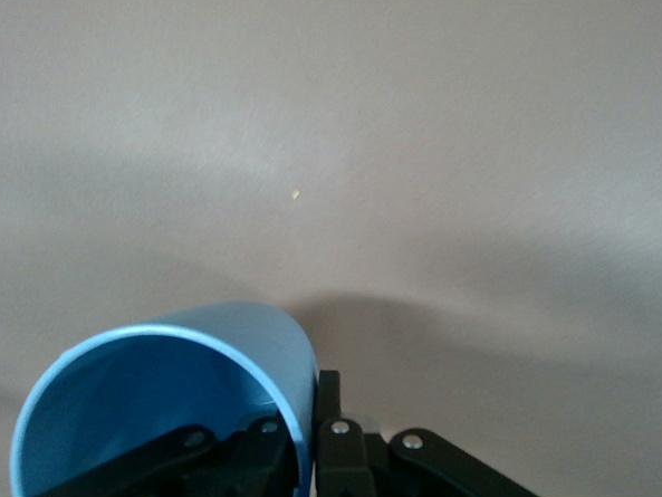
> From the viewpoint of this shot, is the point at (429, 356) under 10 centimeters away?
no
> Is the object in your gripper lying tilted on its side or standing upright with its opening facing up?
It is tilted, with its open end facing toward the camera.
> The small light-blue tapered plastic cup @ (170, 408) and the point at (439, 189): which of them is farther from the lens?
the point at (439, 189)
> What's the length of the vector from the small light-blue tapered plastic cup @ (170, 408) to the point at (12, 173)?
20.4 centimeters
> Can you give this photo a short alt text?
A robot gripper holds a light-blue cup above a plain, pale surface.
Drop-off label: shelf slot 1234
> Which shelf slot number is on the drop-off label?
Slot 1234
> Give the 3D distance separating the point at (172, 79) and the point at (458, 471).
24.8 centimeters
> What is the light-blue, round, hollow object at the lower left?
A cup
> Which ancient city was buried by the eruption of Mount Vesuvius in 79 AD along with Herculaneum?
Pompeii was buried by that eruption.
